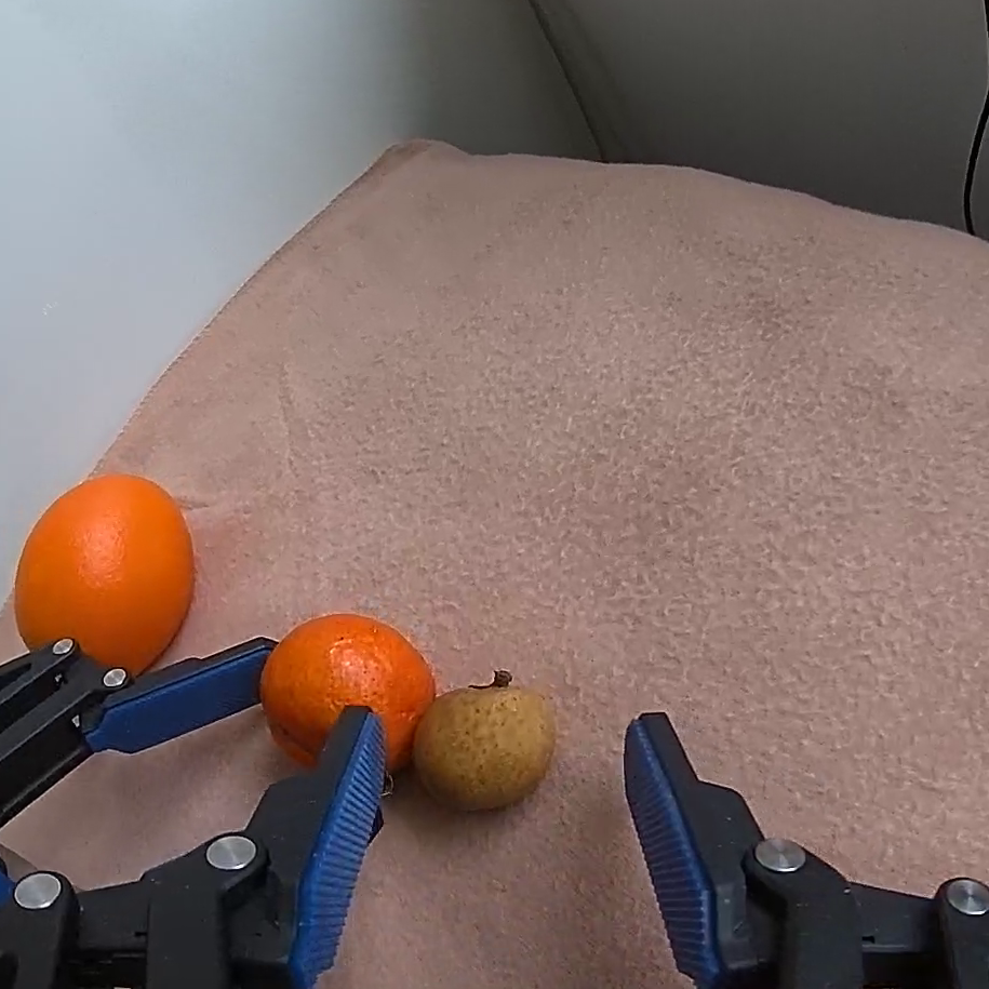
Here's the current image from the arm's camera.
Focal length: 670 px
the small pear at (482, 742)/the small orange fruit at (104, 565) farther from lens - The small orange fruit.
true width of the small pear at (482, 742) - 3.0 cm.
true distance the small pear at (482, 742) to the small orange fruit at (104, 565) - 13.7 cm.
